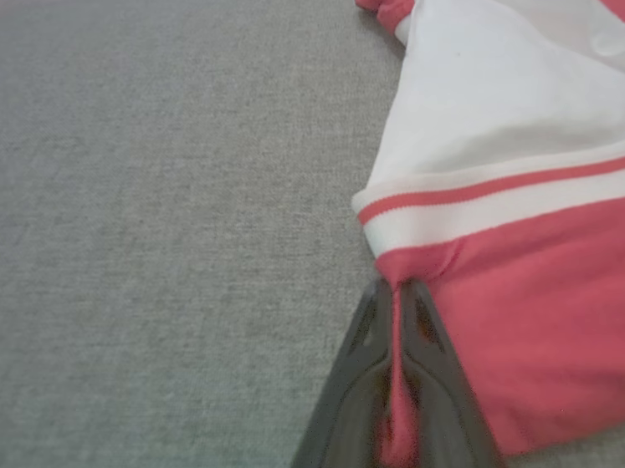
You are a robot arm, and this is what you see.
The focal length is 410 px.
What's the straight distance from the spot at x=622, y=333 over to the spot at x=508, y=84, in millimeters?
~77 millimeters
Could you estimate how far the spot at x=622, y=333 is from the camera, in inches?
I'd estimate 3 inches.
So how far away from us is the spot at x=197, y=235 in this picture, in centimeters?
Close to 12 centimeters.
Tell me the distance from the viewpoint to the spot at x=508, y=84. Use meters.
The spot at x=508, y=84 sits about 0.11 meters away.
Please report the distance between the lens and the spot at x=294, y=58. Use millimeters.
Approximately 176 millimeters.
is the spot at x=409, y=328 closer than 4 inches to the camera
yes
